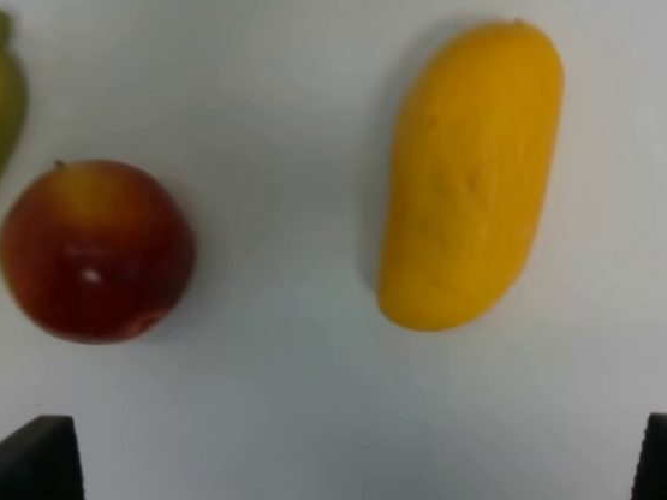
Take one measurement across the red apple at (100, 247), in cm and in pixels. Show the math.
Real span ≈ 7.0 cm
Endpoints: (22, 308), (168, 195)
Span in the image = √((168 - 22)² + (308 - 195)²) = 185 px
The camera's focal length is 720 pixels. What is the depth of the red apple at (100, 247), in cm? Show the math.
Distance = focal length · real span / span in the image = 720 · 7.0 / 185 = 27.2 cm
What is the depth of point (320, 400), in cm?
33.8
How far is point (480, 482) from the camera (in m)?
0.317
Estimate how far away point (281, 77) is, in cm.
32.1
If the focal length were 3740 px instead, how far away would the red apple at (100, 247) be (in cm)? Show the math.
Distance = focal length · real span / span in the image = 3740 · 7.0 / 185 = 141.5 cm
